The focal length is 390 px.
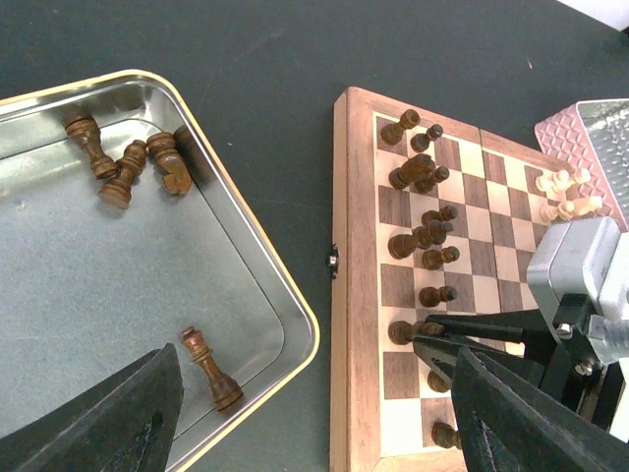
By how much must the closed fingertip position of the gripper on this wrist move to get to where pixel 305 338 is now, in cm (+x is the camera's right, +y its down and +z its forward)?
(-0.7, 2.4, 12.6)

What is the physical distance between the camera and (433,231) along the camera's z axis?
24.4 cm

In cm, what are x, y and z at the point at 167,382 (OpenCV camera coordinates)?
(-3.4, 3.3, 8.8)

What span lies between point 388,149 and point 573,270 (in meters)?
0.189

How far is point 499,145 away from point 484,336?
226 mm

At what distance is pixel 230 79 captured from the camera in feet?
0.951

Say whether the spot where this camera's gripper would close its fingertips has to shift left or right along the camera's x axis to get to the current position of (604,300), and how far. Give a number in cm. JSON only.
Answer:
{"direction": "right", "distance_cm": 10.2}

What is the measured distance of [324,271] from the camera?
28.4 centimetres

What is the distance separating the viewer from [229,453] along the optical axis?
0.738ft

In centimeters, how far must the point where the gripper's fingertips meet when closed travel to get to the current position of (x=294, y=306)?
13.0

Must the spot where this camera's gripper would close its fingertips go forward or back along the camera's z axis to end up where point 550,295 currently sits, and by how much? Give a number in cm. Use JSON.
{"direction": "forward", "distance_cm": 5.6}

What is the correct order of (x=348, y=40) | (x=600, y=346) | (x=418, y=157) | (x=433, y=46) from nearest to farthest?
(x=600, y=346) → (x=418, y=157) → (x=348, y=40) → (x=433, y=46)

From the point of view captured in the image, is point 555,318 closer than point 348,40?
Yes

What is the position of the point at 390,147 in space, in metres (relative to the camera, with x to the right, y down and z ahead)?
(0.060, -0.074, 0.310)

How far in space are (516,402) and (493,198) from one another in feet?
1.039

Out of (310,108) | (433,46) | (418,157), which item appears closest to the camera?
(418,157)

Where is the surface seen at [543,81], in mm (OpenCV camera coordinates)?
(295, -204, 494)

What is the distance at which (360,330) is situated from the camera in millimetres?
256

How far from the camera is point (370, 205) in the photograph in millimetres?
286

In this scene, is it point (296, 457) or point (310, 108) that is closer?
point (296, 457)

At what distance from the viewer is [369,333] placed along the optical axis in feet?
0.847

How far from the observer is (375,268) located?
274 millimetres

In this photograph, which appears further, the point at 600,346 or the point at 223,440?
the point at 223,440

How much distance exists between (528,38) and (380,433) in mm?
525

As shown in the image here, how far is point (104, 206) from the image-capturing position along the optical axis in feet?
0.752

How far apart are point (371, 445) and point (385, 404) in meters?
0.026

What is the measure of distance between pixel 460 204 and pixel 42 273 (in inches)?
11.83
